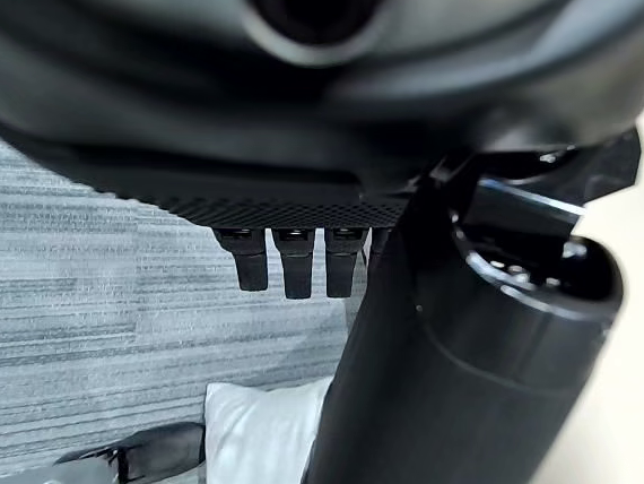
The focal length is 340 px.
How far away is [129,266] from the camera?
599mm

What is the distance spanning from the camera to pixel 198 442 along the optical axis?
512 millimetres

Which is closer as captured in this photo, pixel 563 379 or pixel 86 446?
pixel 563 379

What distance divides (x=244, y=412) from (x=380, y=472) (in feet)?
1.677

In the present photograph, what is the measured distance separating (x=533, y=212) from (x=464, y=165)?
0.016m

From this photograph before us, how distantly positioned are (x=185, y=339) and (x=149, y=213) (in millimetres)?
237

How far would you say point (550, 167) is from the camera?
0.225 ft

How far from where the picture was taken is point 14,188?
0.579 m

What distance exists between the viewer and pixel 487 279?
0.195ft

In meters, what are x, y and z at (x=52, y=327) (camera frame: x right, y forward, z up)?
(-0.426, 0.546, -0.136)

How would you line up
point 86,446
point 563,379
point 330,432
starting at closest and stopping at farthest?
point 563,379 → point 330,432 → point 86,446

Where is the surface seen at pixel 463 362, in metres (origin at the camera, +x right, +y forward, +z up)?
(0.028, 0.065, -0.024)

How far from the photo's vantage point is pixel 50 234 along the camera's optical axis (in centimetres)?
57.8

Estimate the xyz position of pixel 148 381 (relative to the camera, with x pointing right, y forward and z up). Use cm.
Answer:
(-28.6, 56.0, -23.1)

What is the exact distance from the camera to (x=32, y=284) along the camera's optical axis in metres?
0.552

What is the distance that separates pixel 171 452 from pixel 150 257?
0.317 meters

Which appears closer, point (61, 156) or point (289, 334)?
point (61, 156)

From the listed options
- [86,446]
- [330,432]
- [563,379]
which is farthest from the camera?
[86,446]

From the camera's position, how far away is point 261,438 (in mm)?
485

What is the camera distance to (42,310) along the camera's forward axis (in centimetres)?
54.7

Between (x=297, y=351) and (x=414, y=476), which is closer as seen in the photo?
(x=414, y=476)

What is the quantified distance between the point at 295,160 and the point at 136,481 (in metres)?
0.574
